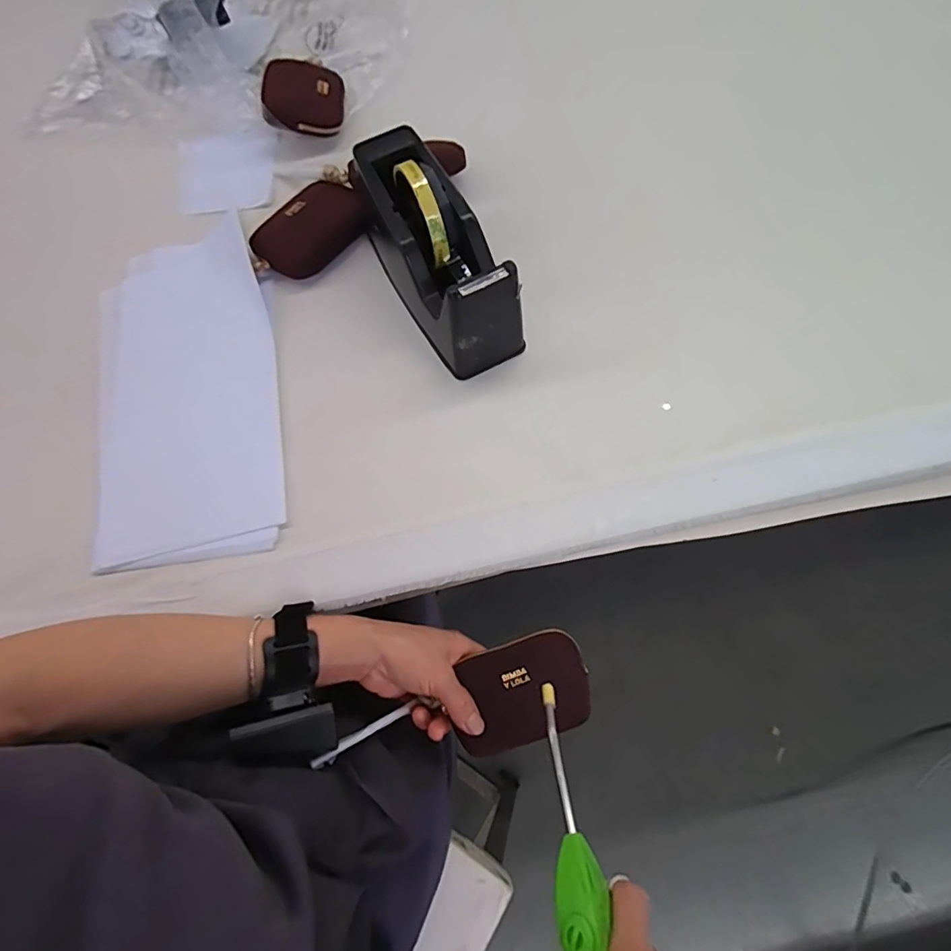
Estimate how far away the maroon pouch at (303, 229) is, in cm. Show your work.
Endpoints: (269, 267), (358, 191)
Actual size ≈ 11.7 cm
Apparent size = sqrt((358 - 269)^2 + (267 - 191)^2) = 117 px
Focal length ≈ 500 px
Distance from the camera = focal length * actual size / apparent size = 500 * 11.7 / 117 = 50.0 cm
